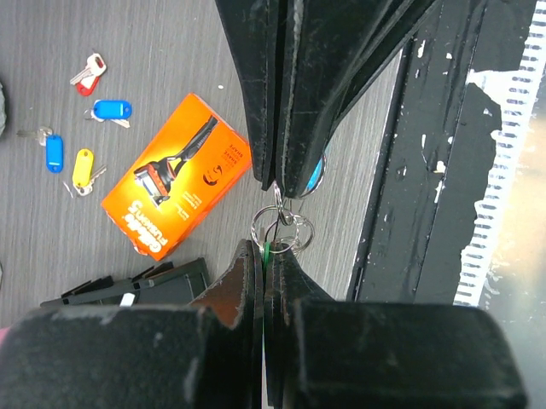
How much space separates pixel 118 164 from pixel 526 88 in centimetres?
46.0

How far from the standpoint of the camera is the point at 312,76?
0.241ft

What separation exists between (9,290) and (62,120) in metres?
0.253

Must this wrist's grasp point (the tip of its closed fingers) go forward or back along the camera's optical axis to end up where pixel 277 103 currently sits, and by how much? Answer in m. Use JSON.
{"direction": "back", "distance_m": 0.059}

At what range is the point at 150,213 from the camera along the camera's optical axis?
39.2 cm

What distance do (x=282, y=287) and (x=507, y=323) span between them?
388mm

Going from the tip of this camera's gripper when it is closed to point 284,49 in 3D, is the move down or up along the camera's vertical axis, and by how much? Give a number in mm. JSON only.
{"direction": "up", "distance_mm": 55}

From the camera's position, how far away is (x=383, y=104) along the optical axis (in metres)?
0.358

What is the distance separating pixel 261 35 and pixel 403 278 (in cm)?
35.8

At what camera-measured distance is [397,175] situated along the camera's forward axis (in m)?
0.366

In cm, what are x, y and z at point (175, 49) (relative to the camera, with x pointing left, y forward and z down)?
(11.4, 38.5, -18.1)

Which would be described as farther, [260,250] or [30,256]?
[30,256]

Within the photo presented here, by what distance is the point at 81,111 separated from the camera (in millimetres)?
412

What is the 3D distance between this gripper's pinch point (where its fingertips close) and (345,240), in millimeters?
250

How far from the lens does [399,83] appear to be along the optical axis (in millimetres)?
357

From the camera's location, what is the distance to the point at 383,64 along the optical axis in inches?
4.18

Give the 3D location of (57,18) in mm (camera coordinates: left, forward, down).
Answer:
(262, 402, -228)

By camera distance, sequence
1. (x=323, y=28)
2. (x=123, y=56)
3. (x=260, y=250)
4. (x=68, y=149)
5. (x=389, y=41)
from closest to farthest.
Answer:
(x=323, y=28) → (x=389, y=41) → (x=260, y=250) → (x=123, y=56) → (x=68, y=149)

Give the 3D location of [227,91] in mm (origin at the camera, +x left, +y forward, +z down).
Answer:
(53, 382, -131)

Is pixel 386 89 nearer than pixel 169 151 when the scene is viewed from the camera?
Yes

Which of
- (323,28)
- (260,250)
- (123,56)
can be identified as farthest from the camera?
(123,56)

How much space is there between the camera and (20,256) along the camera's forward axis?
45.3 centimetres

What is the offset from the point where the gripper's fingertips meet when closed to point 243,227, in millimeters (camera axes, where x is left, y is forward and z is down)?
(33, 250, 7)

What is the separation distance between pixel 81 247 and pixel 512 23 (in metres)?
0.553

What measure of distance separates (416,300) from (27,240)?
19.80 inches

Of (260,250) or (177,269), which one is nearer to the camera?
(260,250)

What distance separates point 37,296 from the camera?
1.499 ft
